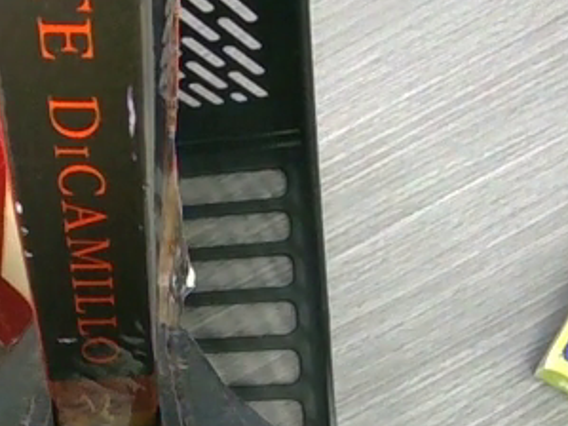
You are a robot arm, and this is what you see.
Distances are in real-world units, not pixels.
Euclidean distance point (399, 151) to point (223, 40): 13.0 centimeters.
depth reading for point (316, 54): 46.3 centimeters.
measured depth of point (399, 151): 43.6 centimeters.
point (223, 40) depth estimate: 34.3 centimeters.
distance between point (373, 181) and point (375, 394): 10.8 centimeters.
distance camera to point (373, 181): 43.1 centimeters.
